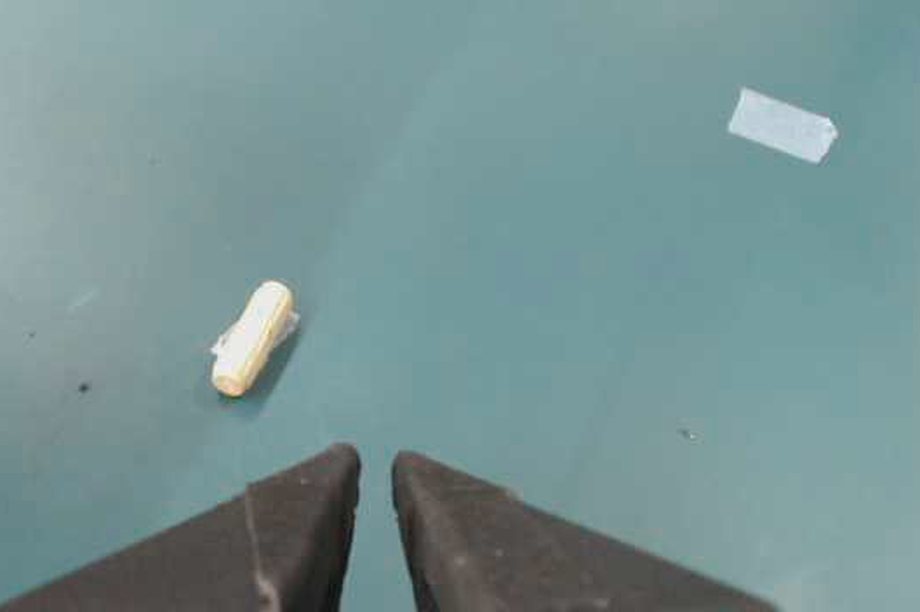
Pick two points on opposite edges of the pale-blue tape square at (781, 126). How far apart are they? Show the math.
True size ≈ 2.6 cm
Edge pixels: (734, 109), (834, 145)
Size in the image = √((834 − 734)² + (145 − 109)²) = 106 px
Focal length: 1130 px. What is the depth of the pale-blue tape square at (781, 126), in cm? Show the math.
Distance from the camera = focal length × true size / size in the image = 1130 × 2.6 / 106 = 27.7 cm
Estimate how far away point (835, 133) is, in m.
0.28
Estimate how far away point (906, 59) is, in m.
0.30
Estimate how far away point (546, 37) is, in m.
0.28
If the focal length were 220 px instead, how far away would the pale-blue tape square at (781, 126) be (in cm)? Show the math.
Distance from the camera = focal length × true size / size in the image = 220 × 2.6 / 106 = 5.4 cm
